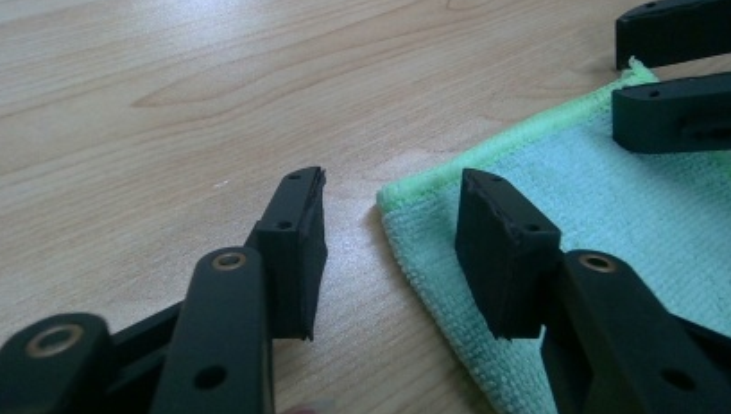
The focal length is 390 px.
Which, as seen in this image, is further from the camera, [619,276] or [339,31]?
[339,31]

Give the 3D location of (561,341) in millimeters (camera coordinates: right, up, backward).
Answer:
(35, -24, -69)

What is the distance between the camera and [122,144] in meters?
0.112

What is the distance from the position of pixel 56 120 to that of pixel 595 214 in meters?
0.159

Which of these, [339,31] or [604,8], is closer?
[339,31]

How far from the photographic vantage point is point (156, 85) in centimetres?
12.2

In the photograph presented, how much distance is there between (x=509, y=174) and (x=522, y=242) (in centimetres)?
4.9

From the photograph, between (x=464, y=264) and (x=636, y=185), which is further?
(x=636, y=185)

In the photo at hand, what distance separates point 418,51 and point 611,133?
0.075 metres

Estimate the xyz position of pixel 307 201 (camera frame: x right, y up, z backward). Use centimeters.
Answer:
(-1.3, 0.1, -8.4)

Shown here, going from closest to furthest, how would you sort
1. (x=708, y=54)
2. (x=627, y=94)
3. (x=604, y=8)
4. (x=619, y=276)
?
(x=619, y=276) → (x=627, y=94) → (x=708, y=54) → (x=604, y=8)

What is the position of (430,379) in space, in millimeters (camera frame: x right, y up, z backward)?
(17, -44, -100)

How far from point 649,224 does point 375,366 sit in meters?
0.090

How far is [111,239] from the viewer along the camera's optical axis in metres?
0.101

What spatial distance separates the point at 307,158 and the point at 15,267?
7.8 cm

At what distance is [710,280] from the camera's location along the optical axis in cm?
10.7

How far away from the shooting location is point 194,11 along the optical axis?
138 mm

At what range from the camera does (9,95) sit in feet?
0.369

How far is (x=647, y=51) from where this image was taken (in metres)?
0.152

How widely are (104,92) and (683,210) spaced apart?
18.1 cm

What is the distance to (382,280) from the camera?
0.108 metres

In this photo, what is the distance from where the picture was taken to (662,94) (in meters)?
0.108

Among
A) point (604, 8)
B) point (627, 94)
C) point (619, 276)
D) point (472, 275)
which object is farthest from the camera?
point (604, 8)
